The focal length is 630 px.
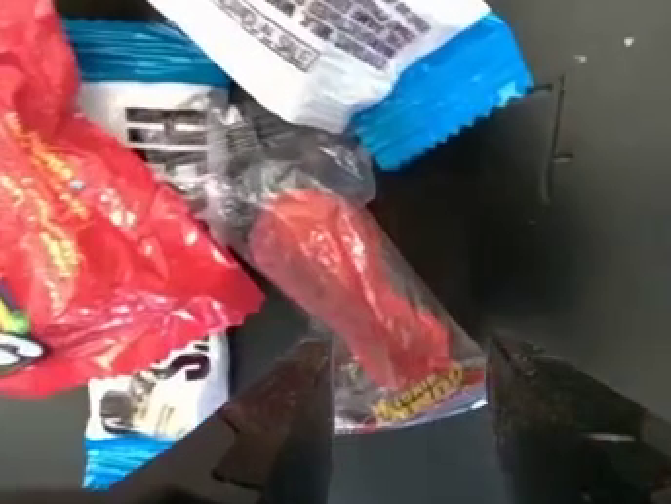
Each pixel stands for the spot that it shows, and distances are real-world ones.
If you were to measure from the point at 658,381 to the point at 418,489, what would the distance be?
0.053 meters

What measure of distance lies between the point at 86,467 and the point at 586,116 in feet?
0.397

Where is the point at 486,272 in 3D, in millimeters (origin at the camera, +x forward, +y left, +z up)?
(117, -28, -4)

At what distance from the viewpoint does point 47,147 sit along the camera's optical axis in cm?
9.7

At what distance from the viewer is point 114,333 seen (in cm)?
11.1

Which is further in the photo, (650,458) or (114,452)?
(114,452)

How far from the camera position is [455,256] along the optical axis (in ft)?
0.382

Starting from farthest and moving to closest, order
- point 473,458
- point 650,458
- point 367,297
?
point 473,458, point 367,297, point 650,458

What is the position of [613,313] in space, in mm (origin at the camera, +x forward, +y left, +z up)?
(116, -52, -11)

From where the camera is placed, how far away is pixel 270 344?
0.420 feet

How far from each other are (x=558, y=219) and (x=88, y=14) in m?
0.091

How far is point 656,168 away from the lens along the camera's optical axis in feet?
0.350

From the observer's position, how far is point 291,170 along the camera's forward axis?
10.6 cm

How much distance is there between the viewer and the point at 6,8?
0.090 meters

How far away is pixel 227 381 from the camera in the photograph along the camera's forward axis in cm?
12.8

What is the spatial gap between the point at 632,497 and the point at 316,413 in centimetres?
3.6

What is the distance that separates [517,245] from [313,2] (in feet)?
0.184

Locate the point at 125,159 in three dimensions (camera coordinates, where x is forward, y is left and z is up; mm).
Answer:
(102, 33, 15)

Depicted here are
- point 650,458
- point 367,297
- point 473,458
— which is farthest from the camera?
point 473,458

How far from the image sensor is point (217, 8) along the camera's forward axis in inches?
3.55

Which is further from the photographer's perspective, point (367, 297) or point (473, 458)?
point (473, 458)

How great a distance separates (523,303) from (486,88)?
44 millimetres

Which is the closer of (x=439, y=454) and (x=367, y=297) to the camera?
(x=367, y=297)
